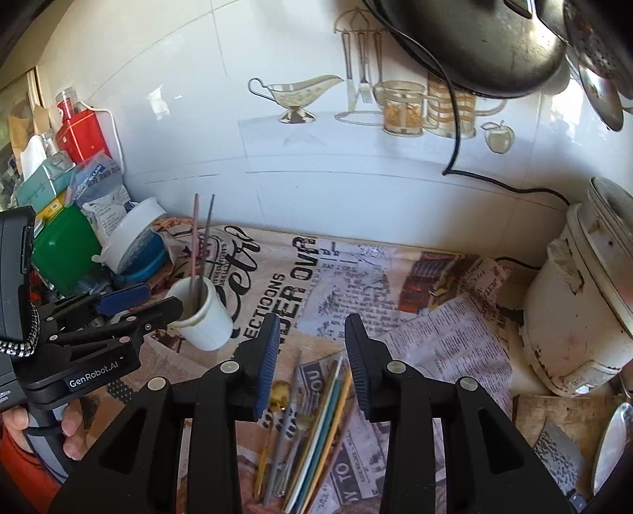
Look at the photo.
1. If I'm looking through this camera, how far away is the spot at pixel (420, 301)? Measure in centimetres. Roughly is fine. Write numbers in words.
thirty-seven centimetres
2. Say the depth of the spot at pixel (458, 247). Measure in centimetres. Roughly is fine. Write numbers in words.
thirty-six centimetres
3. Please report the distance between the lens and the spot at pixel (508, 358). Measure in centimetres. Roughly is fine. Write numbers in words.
twenty-six centimetres
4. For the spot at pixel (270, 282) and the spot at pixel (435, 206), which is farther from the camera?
the spot at pixel (270, 282)
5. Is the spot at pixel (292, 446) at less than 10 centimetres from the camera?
nope
